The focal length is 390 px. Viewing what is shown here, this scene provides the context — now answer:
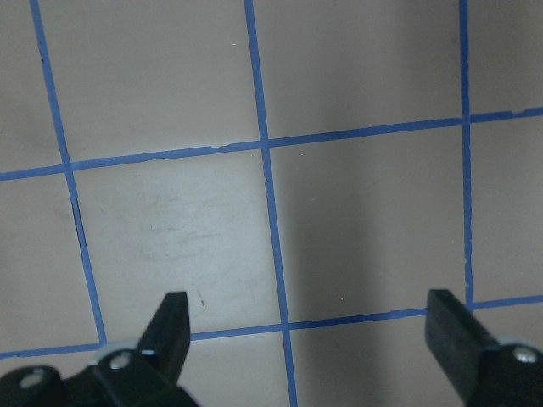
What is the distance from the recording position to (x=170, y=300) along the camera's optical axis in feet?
0.430

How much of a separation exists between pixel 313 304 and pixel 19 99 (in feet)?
1.419

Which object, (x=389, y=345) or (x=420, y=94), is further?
(x=389, y=345)

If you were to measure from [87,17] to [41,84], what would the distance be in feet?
0.313

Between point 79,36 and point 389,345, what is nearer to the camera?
point 79,36

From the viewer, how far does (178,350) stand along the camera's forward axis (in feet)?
0.397

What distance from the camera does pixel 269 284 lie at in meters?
0.491

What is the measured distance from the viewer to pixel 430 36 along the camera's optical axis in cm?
46.4

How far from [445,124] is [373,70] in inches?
4.26

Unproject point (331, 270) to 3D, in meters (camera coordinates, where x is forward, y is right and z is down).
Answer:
(0.490, 0.070, 0.085)

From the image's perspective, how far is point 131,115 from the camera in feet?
1.531

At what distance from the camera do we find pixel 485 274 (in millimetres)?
491

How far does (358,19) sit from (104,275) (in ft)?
1.433

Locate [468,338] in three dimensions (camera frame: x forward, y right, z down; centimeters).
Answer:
(10.9, 5.4, 3.8)

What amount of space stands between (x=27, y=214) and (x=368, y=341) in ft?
1.485

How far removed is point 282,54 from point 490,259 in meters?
0.360

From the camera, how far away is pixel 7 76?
0.460 m

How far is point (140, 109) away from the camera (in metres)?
0.466

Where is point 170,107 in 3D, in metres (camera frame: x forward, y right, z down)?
(0.466, -0.124, -0.113)

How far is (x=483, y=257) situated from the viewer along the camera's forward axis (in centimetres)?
48.9
